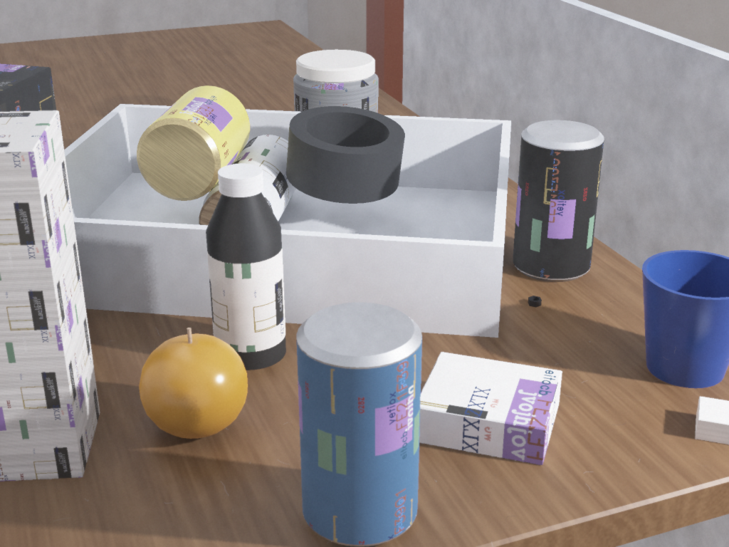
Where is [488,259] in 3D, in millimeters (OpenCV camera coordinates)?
(90, -10, 749)

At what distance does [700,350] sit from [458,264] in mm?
178

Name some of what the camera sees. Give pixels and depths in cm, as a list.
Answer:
- can (193,142): 86.1 cm

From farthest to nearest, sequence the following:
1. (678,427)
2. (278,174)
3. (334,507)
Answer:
(278,174), (678,427), (334,507)

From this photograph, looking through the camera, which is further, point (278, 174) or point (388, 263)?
point (278, 174)

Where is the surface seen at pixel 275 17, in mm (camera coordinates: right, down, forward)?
(-418, -1208, 4852)

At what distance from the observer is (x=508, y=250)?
916mm

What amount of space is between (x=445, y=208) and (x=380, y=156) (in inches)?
5.01

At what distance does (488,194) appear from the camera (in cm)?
102.9

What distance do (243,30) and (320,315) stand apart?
1.224 m

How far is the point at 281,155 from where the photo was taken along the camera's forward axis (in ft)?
3.153

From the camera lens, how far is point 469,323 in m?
0.774

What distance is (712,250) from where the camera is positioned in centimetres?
115.2

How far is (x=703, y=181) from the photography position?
1.148 metres

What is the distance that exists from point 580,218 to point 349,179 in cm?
20.1

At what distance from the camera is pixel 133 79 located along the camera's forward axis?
142.1cm

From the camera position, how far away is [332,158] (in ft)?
2.904

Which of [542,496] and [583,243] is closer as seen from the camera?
[542,496]
